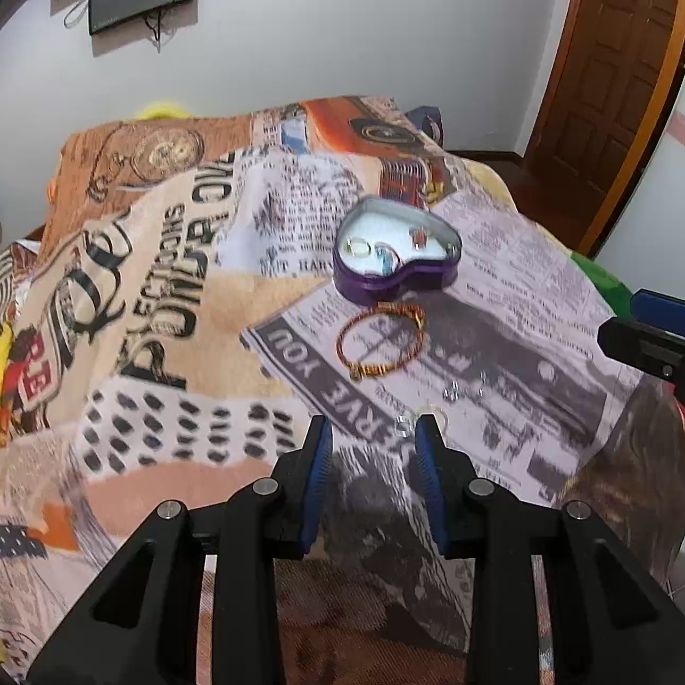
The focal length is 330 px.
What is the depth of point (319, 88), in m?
1.061
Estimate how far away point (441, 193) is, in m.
0.348
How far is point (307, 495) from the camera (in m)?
0.077
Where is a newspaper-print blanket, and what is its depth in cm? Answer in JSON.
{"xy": [162, 320], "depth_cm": 16.9}
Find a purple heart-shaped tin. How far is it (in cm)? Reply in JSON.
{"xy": [396, 278], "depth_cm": 22.8}
